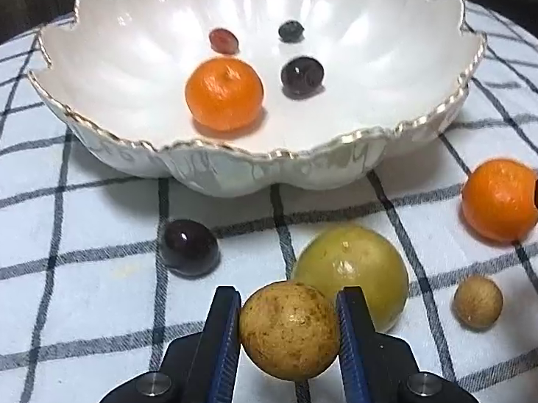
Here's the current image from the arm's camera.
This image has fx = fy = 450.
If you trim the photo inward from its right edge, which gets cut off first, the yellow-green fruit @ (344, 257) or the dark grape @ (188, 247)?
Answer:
the yellow-green fruit
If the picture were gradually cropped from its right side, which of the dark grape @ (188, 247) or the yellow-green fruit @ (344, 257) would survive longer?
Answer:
the dark grape
